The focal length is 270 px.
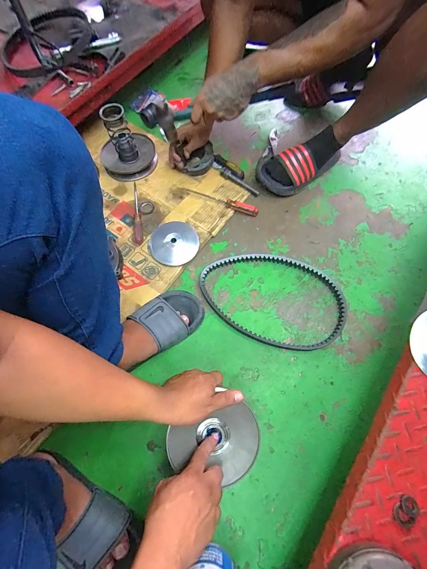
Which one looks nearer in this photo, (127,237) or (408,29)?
(408,29)

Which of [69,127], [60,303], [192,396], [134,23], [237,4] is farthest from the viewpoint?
[134,23]

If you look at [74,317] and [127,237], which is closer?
[74,317]

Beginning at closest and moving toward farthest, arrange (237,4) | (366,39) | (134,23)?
(366,39) < (237,4) < (134,23)

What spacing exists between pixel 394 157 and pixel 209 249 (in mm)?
596

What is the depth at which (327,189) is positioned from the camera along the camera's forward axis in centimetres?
74.1

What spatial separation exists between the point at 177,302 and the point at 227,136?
1.747ft

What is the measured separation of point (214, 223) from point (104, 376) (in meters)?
0.47

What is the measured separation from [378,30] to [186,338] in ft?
2.19

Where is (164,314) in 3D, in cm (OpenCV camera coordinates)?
(-10.3, 6.4, 56.9)

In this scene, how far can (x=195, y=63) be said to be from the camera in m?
0.94

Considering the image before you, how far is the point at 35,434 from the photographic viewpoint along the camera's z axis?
1.750ft

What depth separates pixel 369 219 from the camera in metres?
0.70

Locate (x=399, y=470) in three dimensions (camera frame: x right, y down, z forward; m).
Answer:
(0.263, 0.264, 0.383)

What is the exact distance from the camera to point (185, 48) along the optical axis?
889mm

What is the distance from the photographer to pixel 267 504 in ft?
1.60

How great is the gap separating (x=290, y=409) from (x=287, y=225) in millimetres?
438

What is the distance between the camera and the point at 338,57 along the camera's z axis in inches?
19.29

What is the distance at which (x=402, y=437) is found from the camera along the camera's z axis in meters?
0.40

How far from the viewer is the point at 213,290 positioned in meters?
0.65

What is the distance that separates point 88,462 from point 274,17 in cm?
108.1

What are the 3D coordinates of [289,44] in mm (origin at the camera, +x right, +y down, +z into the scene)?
(135, -425, 479)

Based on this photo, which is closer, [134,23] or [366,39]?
[366,39]
